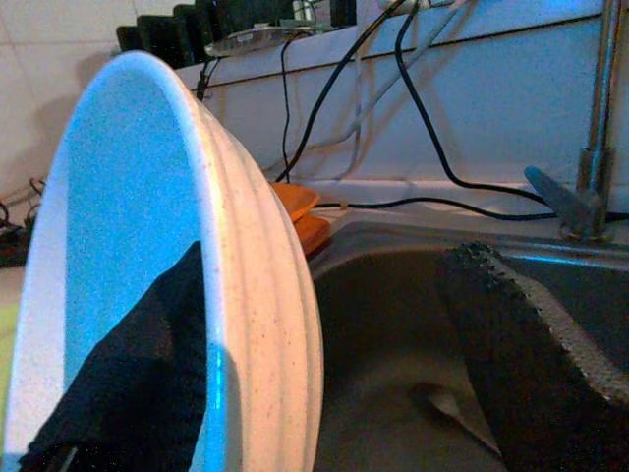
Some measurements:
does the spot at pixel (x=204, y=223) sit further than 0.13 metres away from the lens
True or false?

False.

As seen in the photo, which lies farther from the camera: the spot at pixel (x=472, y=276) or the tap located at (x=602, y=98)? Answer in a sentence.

The tap located at (x=602, y=98) is more distant.

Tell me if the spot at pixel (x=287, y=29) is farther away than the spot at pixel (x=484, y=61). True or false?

True.

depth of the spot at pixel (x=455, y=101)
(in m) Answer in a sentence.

I'd estimate 0.448 metres.

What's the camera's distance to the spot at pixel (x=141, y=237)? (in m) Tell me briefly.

Close to 0.172 metres.

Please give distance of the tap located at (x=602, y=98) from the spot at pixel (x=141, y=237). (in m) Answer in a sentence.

It's about 0.399 metres.

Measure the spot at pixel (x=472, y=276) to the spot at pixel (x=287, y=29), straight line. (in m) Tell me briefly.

About 0.534 metres, straight-line.

